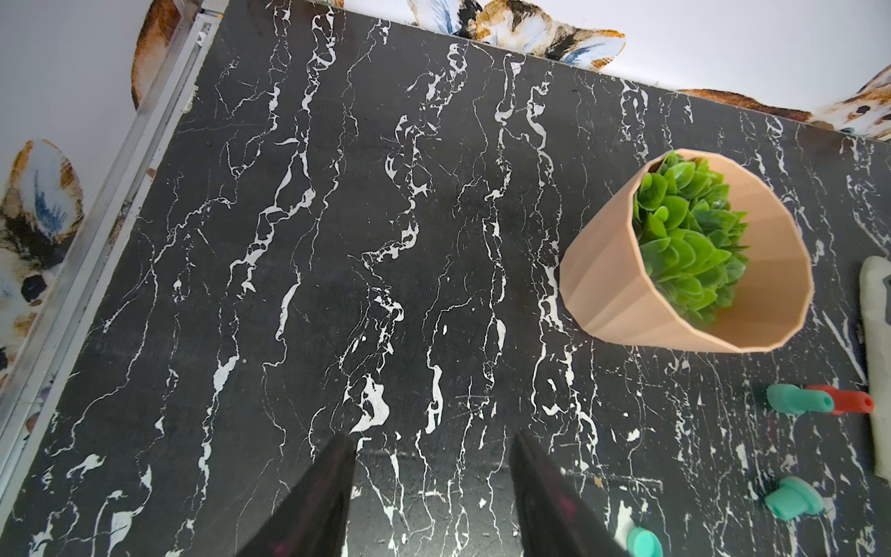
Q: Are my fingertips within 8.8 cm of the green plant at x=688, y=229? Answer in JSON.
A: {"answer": false}
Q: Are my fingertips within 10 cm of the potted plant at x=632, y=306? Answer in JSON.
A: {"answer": false}
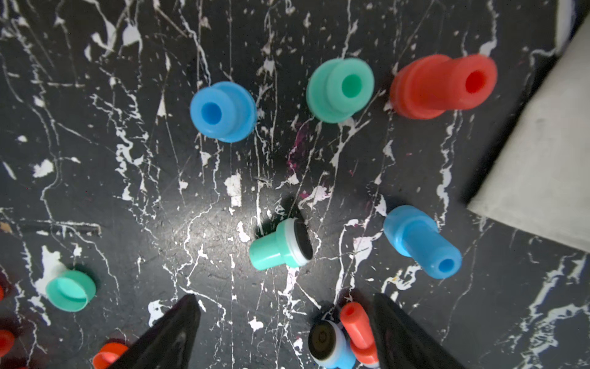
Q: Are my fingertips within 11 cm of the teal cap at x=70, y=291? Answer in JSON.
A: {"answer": false}
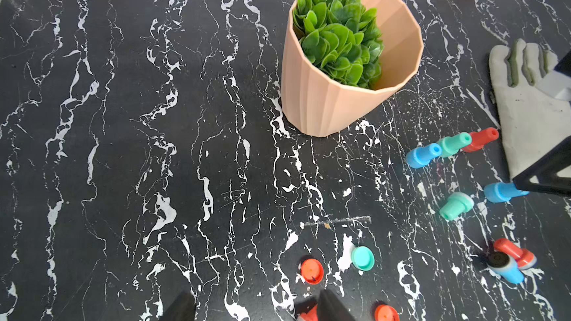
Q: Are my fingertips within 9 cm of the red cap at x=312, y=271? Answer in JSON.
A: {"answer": false}
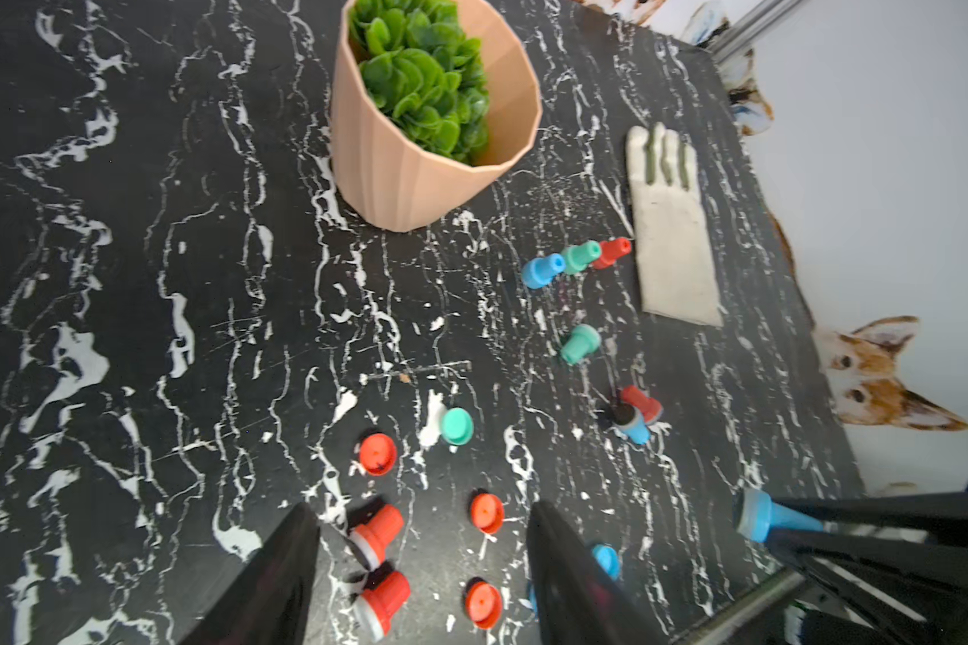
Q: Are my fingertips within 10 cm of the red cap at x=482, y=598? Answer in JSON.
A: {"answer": false}
